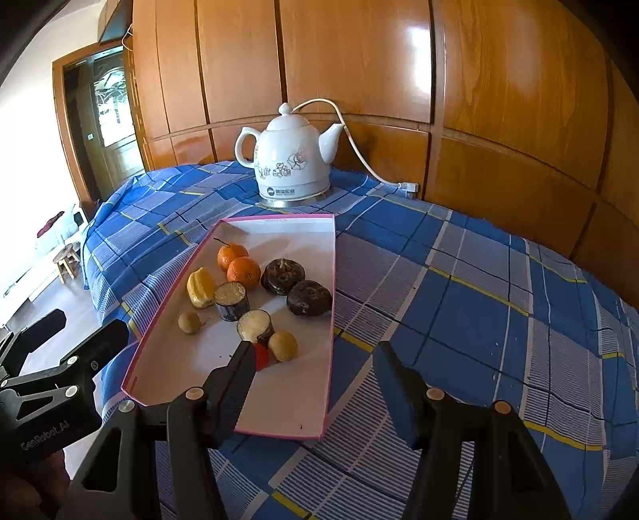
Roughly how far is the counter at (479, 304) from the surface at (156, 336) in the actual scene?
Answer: 37.4 cm
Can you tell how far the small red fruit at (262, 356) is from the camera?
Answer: 19.6 cm
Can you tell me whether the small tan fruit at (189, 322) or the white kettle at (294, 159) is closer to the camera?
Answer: The small tan fruit
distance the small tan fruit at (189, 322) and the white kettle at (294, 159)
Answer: 31.1 cm
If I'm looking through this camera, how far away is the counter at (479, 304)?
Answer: 25.4 cm
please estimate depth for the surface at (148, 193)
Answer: 65.7 cm
